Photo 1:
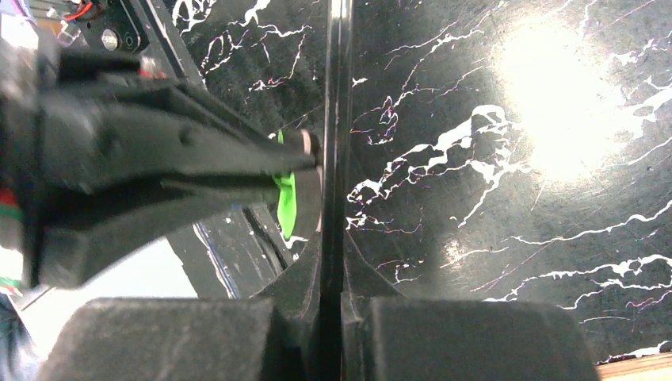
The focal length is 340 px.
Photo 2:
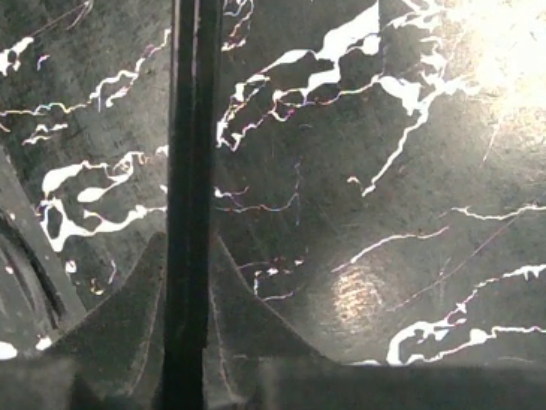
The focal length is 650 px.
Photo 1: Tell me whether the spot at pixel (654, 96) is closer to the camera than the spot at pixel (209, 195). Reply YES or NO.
NO
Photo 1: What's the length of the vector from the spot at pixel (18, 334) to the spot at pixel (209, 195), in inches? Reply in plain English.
Estimated: 31 in.
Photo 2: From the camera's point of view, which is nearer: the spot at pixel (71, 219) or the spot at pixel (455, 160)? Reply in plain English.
It's the spot at pixel (455, 160).
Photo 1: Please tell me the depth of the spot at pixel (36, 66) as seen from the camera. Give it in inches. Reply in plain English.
The spot at pixel (36, 66) sits about 4 in away.
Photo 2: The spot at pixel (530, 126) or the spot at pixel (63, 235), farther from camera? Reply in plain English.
The spot at pixel (63, 235) lies farther out.
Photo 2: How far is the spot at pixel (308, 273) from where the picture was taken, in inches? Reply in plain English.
12 in.
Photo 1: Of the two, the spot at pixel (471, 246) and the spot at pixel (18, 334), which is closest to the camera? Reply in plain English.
The closer one is the spot at pixel (471, 246).
